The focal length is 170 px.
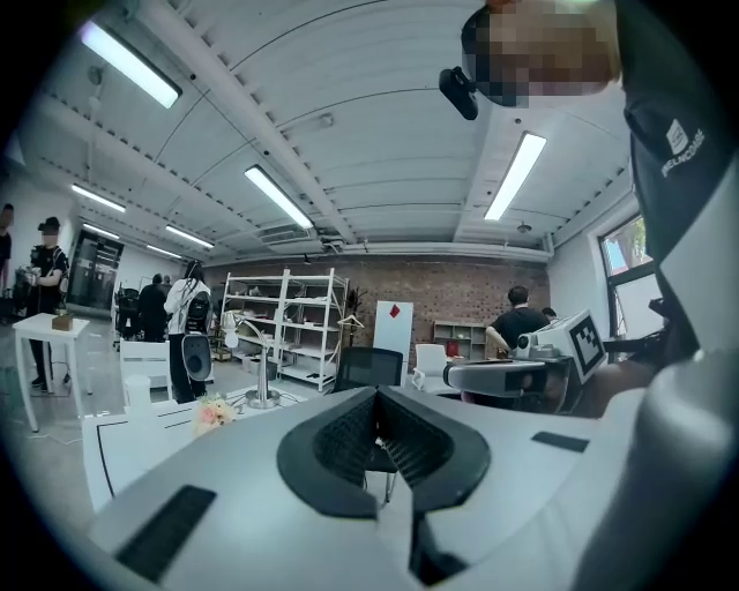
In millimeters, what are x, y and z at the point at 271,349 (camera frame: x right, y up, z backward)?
(-2012, -1034, -3154)

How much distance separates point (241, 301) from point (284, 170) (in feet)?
11.439

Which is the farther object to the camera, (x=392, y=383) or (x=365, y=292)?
(x=365, y=292)

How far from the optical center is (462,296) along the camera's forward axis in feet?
9.200

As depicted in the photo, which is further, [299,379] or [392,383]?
[299,379]

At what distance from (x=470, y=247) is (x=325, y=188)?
93.86 inches

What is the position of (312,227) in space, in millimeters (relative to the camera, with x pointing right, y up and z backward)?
(-1080, 1274, -2943)

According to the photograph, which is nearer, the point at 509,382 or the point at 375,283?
the point at 509,382

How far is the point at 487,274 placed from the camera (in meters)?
2.760

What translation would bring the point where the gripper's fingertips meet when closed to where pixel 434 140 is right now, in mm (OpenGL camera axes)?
(586, 1552, -1150)

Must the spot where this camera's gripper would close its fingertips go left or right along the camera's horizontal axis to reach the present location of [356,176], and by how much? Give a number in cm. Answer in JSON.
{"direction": "left", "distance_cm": 20.0}

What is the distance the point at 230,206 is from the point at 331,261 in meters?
2.209

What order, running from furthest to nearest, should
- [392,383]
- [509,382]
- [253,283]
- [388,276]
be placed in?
[253,283] → [388,276] → [392,383] → [509,382]

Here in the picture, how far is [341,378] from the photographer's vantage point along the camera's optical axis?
123.1 cm

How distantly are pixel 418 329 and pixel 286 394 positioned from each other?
248.1 centimetres

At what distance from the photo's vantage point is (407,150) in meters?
1.438

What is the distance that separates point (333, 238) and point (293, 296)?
145.9 cm

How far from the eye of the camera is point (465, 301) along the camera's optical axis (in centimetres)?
277.1

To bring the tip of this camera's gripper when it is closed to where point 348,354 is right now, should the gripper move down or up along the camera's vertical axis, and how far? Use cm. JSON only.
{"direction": "down", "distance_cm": 39.3}

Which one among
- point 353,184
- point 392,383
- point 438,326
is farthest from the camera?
point 438,326

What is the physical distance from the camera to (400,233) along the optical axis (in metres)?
3.159

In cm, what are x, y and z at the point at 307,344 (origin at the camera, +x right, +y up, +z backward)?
(-126.5, -92.2, -325.8)

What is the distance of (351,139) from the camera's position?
1.354 meters

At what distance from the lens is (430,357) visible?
2.195 metres

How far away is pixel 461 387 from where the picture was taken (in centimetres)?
15.3

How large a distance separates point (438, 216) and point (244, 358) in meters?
4.236

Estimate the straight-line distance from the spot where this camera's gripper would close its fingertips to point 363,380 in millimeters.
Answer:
1246
